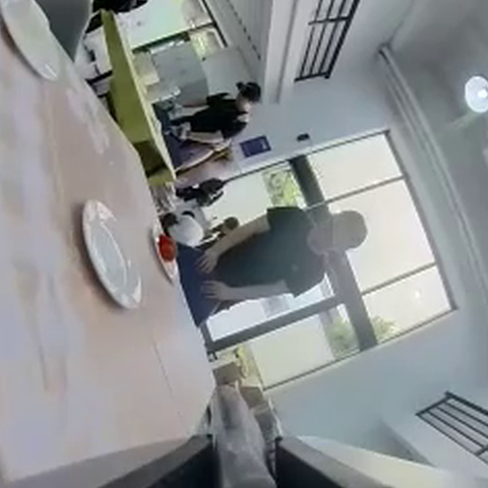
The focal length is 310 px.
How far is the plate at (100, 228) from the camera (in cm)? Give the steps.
Actual size ≈ 13.9 cm
Opposite edges: (88, 204), (132, 307)
Size in the image = √((132 - 88)² + (307 - 204)²) = 112 px
Distance from the camera = focal length × actual size / size in the image = 310 × 13.9 / 112 = 38.5 cm
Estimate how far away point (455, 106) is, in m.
3.869
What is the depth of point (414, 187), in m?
4.443
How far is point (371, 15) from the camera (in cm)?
329.9
